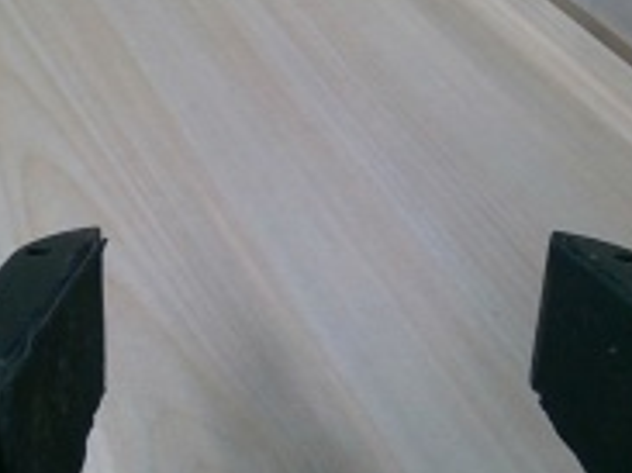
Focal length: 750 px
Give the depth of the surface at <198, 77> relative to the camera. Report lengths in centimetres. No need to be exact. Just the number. 21
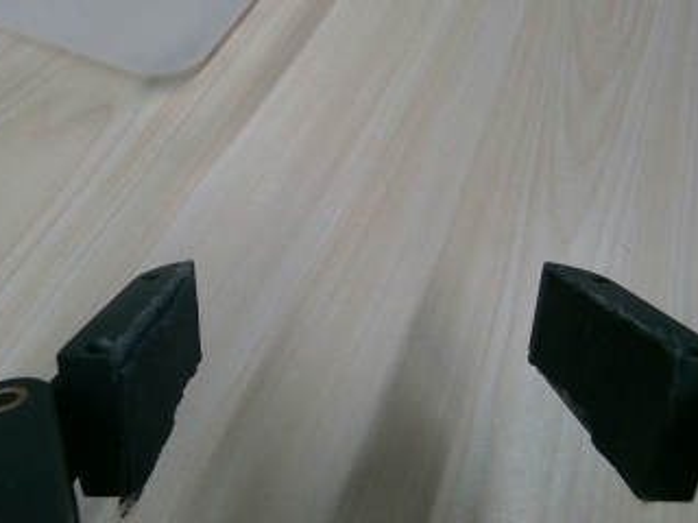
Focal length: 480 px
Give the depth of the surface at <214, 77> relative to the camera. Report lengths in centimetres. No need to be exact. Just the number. 18
